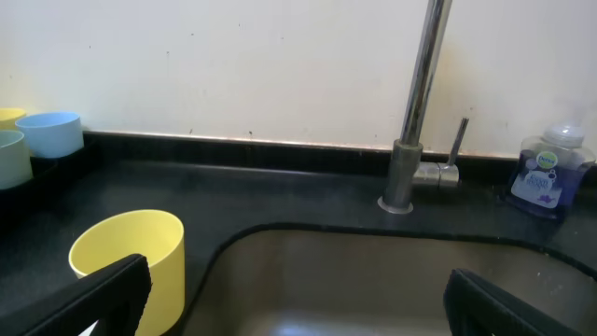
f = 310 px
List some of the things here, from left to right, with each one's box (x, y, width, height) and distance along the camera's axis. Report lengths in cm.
- black tray: [0, 141, 102, 90], 41.5 cm
- blue cup: [15, 112, 69, 47], 43.0 cm
- yellow cup: [69, 210, 116, 126], 26.4 cm
- metal sink: [183, 231, 414, 105], 42.8 cm
- chrome faucet: [378, 0, 90, 214], 39.2 cm
- purple soap bottle: [505, 119, 90, 102], 39.7 cm

